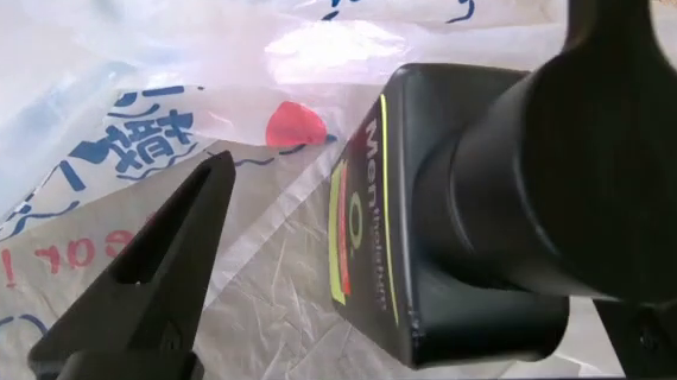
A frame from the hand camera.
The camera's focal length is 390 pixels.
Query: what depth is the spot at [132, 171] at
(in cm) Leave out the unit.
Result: 15.0
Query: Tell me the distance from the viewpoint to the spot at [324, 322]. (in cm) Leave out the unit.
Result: 15.7
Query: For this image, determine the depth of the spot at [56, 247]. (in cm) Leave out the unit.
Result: 14.6
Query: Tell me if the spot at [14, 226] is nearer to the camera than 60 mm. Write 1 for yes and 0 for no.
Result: 0
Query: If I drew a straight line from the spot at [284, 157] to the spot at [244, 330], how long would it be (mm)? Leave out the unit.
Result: 70
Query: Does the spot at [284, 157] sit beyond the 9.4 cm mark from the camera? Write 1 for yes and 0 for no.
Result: 1
